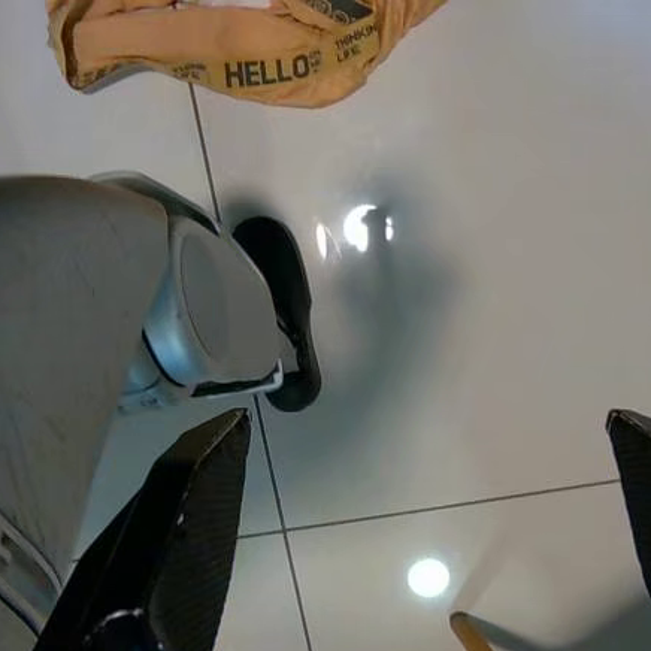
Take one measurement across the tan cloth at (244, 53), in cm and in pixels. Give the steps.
Physical span ≈ 29.7 cm
Opposite edges: (55, 53), (387, 53)
Span in pixels = 387 - 55 = 332 px
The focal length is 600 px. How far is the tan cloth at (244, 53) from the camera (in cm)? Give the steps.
Distance from the camera = focal length · physical span / span in pixels = 600 · 29.7 / 332 = 53.7 cm
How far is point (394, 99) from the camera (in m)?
0.570
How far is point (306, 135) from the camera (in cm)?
57.5
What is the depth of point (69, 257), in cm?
15.3
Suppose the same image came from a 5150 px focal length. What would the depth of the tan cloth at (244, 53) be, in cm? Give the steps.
Distance from the camera = focal length · physical span / span in pixels = 5150 · 29.7 / 332 = 460.7 cm
